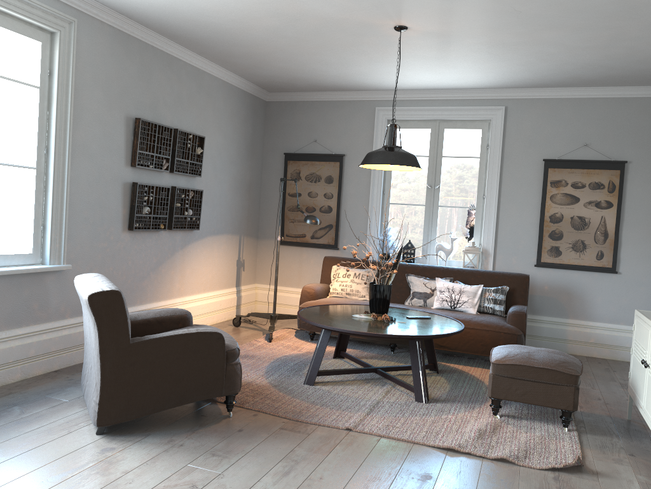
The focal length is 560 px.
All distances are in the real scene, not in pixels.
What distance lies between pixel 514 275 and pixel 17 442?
439 cm

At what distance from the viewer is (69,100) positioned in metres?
4.09

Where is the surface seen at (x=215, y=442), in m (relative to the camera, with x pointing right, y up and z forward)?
(-0.60, -1.09, 3.04)

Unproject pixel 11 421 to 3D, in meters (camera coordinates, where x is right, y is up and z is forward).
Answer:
(-1.75, -1.01, 3.14)

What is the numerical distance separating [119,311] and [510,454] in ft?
7.34

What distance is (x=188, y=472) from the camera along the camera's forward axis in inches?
105

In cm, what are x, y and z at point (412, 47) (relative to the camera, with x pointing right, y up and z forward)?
(74, 165, 481)

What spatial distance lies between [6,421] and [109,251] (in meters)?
1.76

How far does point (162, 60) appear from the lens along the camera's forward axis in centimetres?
509

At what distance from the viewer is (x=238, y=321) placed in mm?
6093

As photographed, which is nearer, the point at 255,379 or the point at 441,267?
the point at 255,379

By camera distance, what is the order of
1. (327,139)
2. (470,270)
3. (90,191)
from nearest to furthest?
1. (90,191)
2. (470,270)
3. (327,139)

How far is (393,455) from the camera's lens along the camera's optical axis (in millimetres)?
3020

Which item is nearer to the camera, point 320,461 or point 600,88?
point 320,461

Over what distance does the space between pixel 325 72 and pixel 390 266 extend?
250 centimetres

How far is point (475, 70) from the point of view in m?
5.38

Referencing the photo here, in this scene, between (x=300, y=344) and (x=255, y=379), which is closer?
(x=255, y=379)

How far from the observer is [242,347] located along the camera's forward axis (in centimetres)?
505

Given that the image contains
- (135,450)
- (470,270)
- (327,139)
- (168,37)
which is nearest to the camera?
(135,450)

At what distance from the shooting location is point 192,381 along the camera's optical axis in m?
3.22

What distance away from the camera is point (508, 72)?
5394mm

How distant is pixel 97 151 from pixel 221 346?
210cm

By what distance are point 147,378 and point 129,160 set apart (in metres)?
2.32
